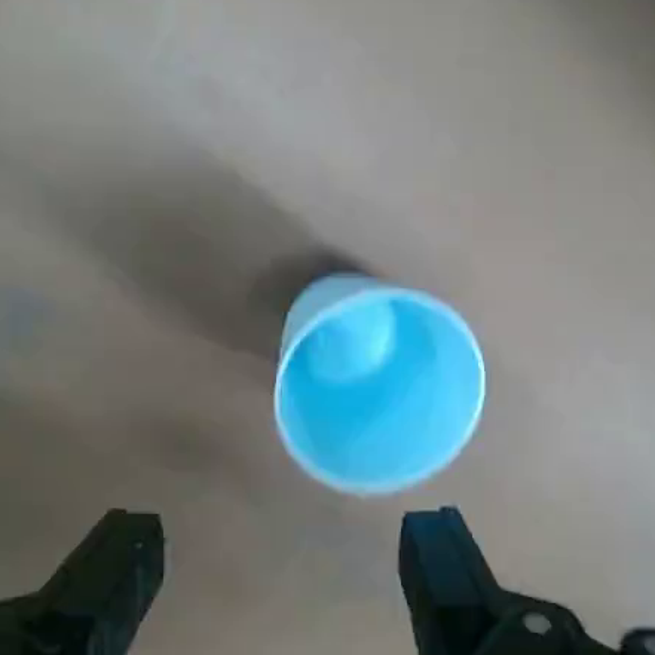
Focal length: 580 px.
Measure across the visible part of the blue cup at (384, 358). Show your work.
Real size ≈ 7.7 cm
Edges: (366, 493), (394, 284)
Size in pixels = √((394 - 366)² + (493 - 284)²) = 211 px
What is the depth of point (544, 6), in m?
0.248
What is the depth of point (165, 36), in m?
0.232
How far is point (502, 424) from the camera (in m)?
0.309
